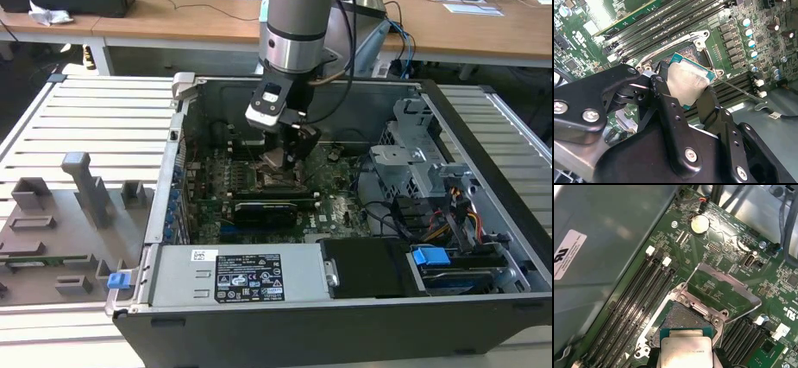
**Question:** 0.09 m: is the round silver coin battery located at <699, 223> farther than that from the camera?
**Answer:** yes

**Question:** point <596, 213> further from lens than point <651, 202>
**Answer:** no

**Question:** i need the depth for point <639, 209>
[m]
**Answer:** 0.15 m

**Question:** Give the depth of point <760, 308> relative to the camera. [m]
**Answer:** 0.20 m

